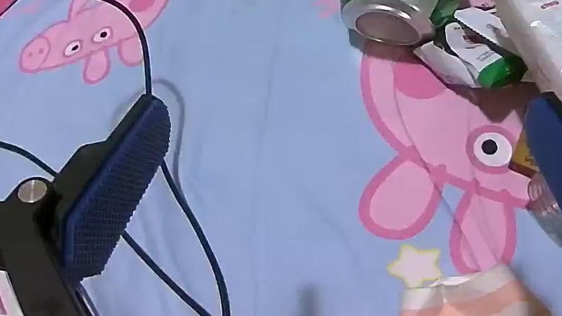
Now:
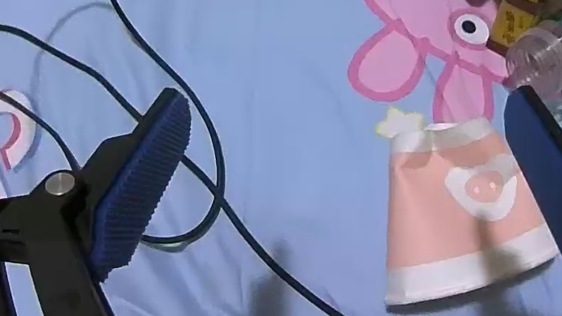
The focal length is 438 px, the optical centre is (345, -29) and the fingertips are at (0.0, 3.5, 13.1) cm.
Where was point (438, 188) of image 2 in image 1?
out of view
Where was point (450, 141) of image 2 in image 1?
[463, 295]
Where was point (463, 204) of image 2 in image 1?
out of view
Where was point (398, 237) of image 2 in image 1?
out of view
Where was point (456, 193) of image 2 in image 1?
out of view
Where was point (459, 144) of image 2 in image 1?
[472, 297]
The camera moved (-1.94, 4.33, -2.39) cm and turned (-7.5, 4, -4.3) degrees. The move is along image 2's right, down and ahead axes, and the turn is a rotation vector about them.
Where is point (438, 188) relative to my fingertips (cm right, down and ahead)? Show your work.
In image 1: out of view, so can't triangulate
Estimated depth ≈ 18.1 cm
Right of the camera ≈ 4.3 cm
Down from the camera ≈ 10.0 cm
From the fingertips = (right, down, depth) − fingertips = (4.3, 10.0, 18.1) − (0.0, 3.5, 13.1) = (4.3, 6.5, 5.0) cm
Between the fingers? no
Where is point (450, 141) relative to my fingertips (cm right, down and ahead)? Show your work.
In image 1: (463, 295)
Lens distortion: too large to triangulate
Estimated depth ≈ 19.2 cm
Right of the camera ≈ 5.0 cm
Down from the camera ≈ 8.0 cm
From the fingertips = (right, down, depth) − fingertips = (5.0, 8.0, 19.2) − (0.0, 3.5, 13.1) = (5.0, 4.5, 6.1) cm
Between the fingers? no
